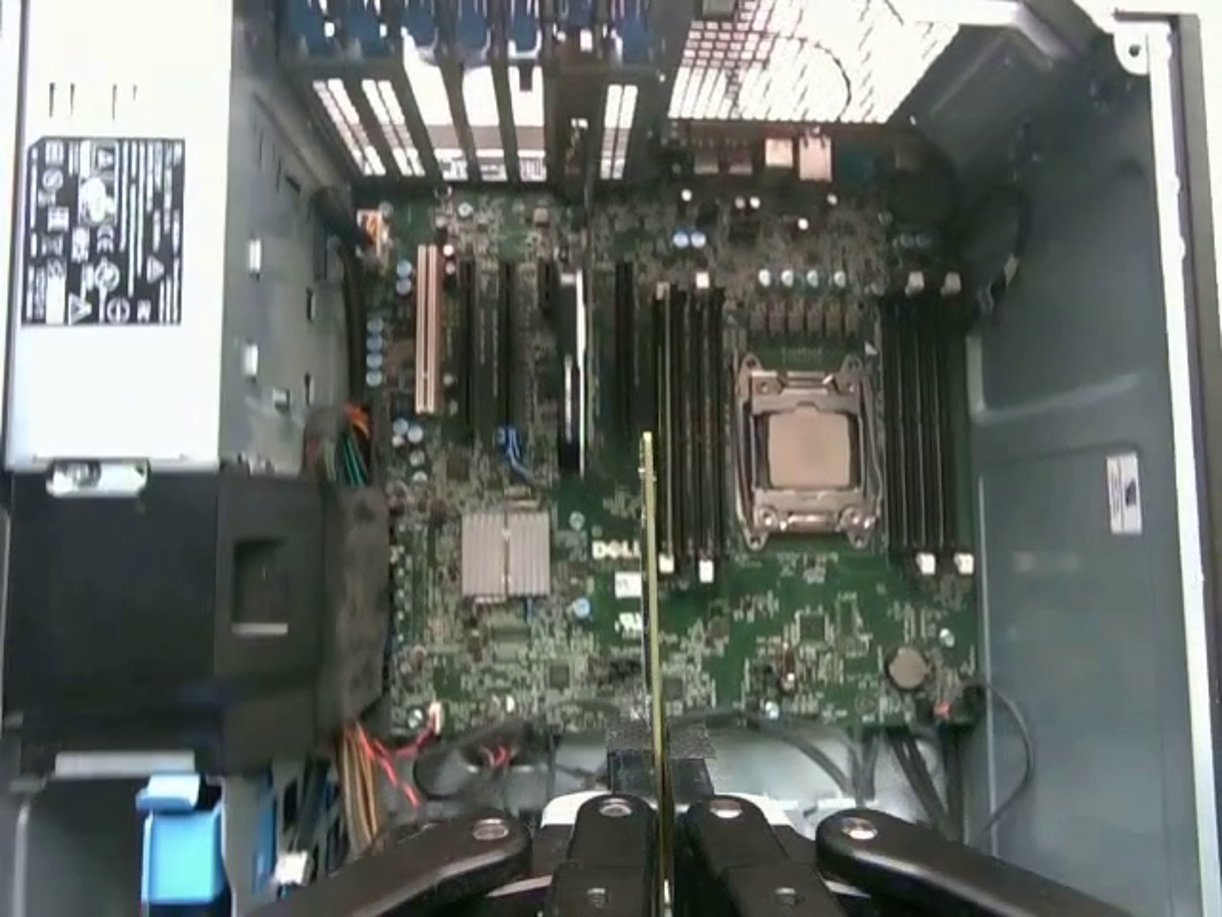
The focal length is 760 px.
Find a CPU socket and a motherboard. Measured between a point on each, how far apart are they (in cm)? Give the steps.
CPU socket: pixel (808, 459), depth ≈ 39.6 cm
Motherboard: pixel (770, 329), depth ≈ 40.2 cm
Gap in the image plane ≈ 7.2 cm
Depth gap = 40.2 − 39.6 = 0.6 cm
Distance = √(gap in the image plane² + depth gap²) = √(7.2² + 0.6²) = 7.2 cm
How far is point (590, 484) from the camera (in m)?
0.396
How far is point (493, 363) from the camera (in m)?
0.396
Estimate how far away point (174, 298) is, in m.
0.246
